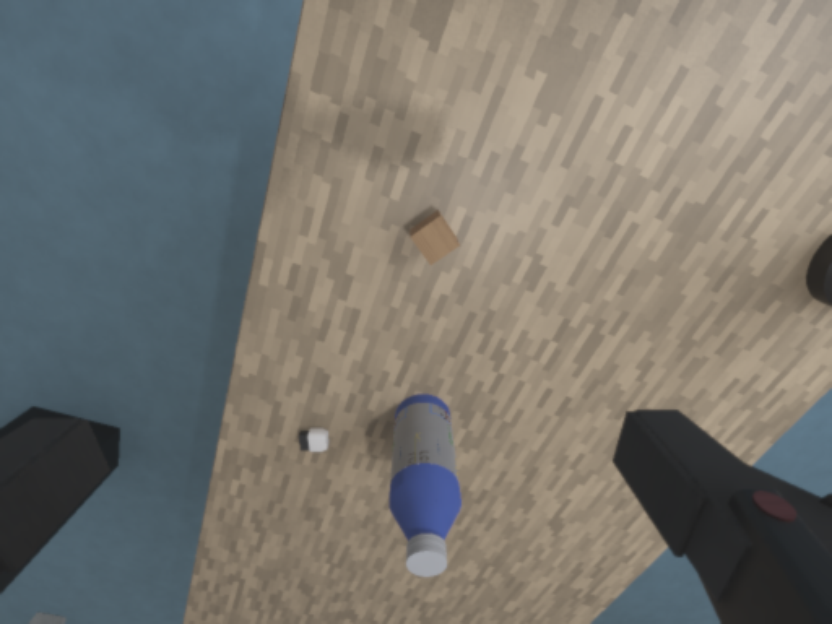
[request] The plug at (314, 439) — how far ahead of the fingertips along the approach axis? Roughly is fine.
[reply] 10 inches.
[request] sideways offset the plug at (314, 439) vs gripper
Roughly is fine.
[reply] Left 4 inches.
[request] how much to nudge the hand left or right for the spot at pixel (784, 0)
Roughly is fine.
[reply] Right 11 inches.
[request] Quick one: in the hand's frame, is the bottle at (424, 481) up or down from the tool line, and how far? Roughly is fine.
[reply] Down 8 inches.
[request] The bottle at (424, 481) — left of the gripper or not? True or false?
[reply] False.
